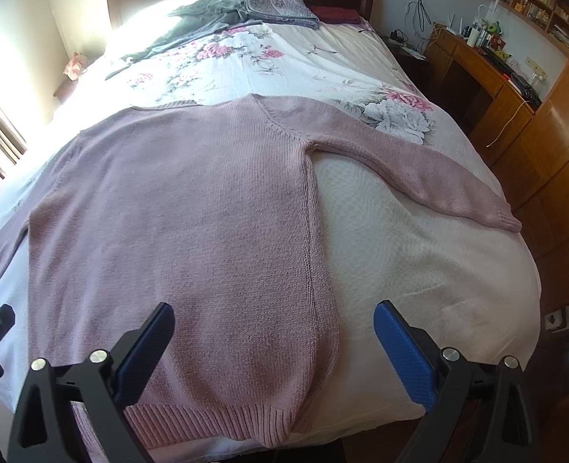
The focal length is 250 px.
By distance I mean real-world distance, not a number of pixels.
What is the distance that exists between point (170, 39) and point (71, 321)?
1224 mm

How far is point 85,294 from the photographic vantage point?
225mm

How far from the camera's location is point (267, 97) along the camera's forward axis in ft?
1.247

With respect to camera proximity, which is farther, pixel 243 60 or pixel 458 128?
pixel 243 60

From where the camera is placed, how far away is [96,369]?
5.3 centimetres

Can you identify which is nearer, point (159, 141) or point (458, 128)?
point (159, 141)

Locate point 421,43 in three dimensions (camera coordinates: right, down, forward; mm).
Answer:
(1236, -1649, 1462)

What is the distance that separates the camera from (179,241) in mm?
245

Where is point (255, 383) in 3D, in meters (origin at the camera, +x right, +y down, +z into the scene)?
(-0.025, 0.142, 0.199)

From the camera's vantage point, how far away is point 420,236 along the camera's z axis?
29.2cm

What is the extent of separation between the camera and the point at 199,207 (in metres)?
0.257

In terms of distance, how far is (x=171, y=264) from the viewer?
23.3cm

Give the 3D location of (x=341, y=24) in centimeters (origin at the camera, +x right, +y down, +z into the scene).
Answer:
(35.9, -123.7, 107.3)

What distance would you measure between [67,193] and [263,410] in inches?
16.41

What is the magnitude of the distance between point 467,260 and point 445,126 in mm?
302

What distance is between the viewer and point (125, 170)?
0.293m

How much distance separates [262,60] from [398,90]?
1.648ft

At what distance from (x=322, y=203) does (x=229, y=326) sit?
152 mm

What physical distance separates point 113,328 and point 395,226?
339mm

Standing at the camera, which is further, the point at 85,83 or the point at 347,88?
the point at 85,83

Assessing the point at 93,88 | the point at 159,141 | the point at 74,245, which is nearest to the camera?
the point at 74,245

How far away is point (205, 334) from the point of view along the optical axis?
0.207 metres

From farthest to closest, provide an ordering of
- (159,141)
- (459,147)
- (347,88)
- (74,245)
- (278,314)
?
(347,88), (459,147), (159,141), (74,245), (278,314)
